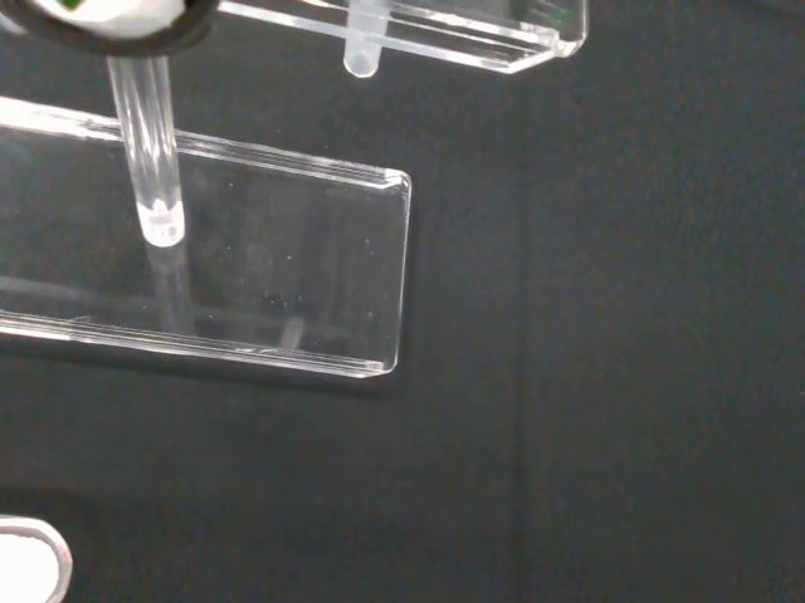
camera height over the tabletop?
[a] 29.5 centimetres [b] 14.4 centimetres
[a]
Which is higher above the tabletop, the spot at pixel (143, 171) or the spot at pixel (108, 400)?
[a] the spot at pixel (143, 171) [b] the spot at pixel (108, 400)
[a]
